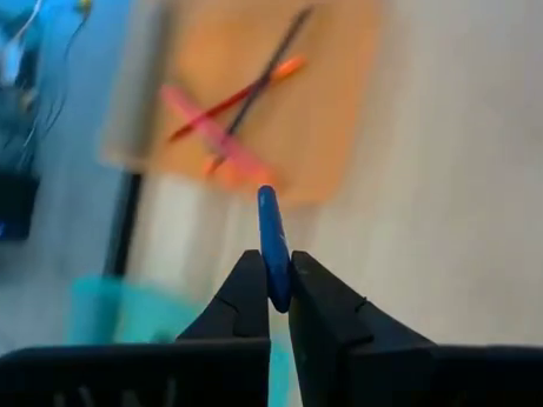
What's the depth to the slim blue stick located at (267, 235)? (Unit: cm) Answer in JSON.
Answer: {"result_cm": 12}
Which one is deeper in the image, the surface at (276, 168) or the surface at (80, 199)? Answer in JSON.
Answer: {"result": "surface at (80, 199)"}
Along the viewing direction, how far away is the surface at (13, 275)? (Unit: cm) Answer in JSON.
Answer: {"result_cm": 254}
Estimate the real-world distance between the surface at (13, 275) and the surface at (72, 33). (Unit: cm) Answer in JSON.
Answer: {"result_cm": 172}
